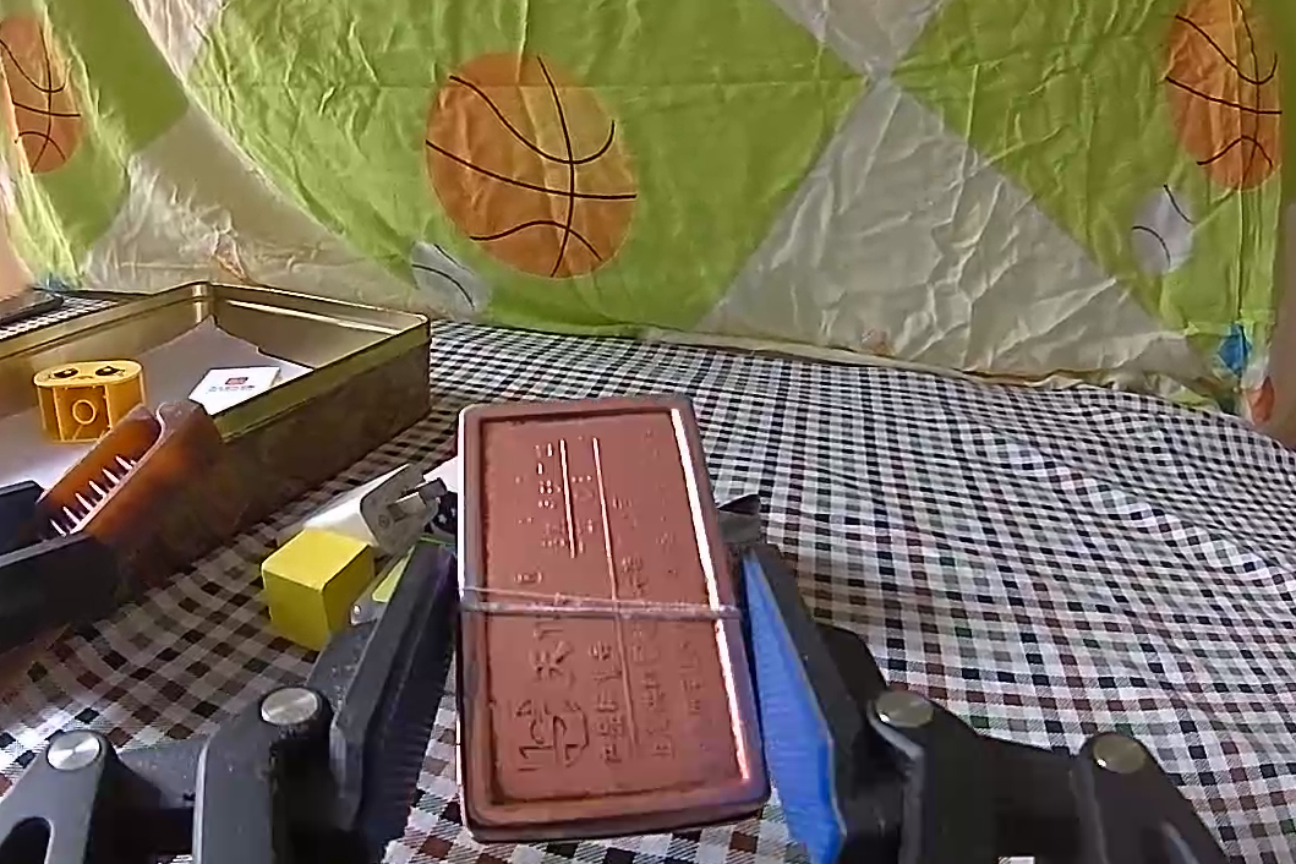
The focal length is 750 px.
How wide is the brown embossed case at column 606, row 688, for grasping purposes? ~41 millimetres
